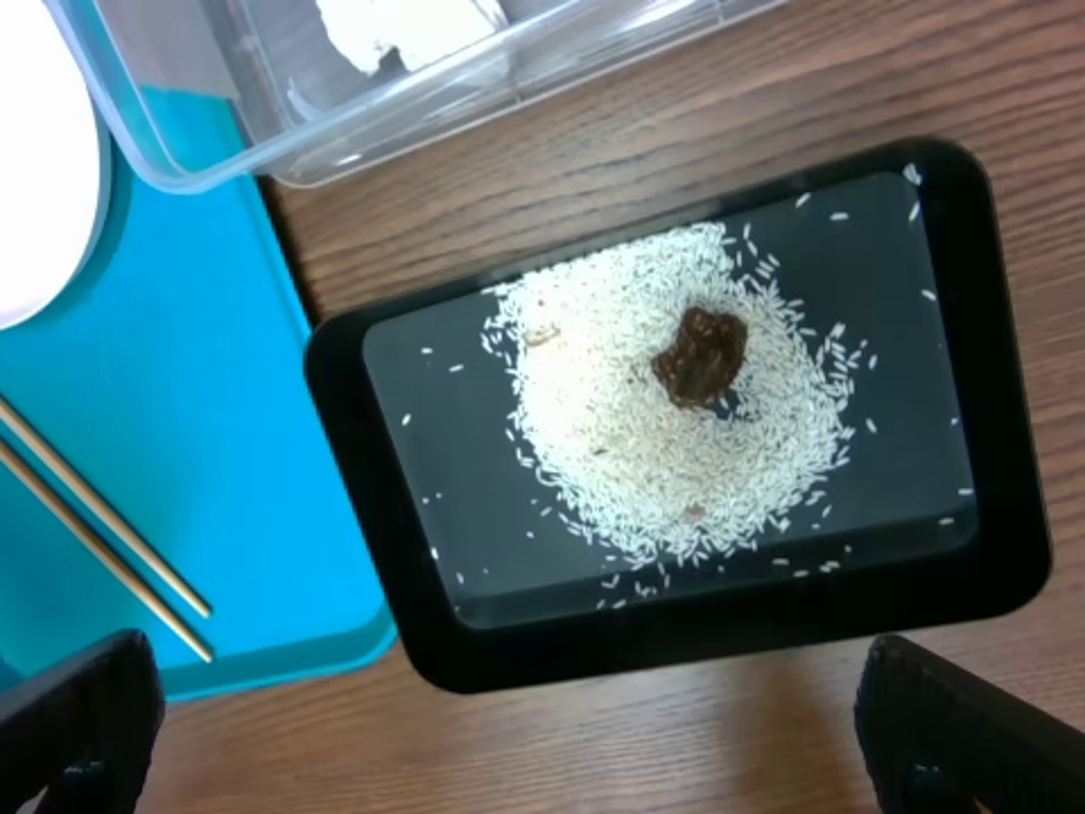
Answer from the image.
In camera coordinates, the rice near 643,460 has a depth of 33.4 centimetres.
The true width of the rice near 643,460 is 12.8 centimetres.
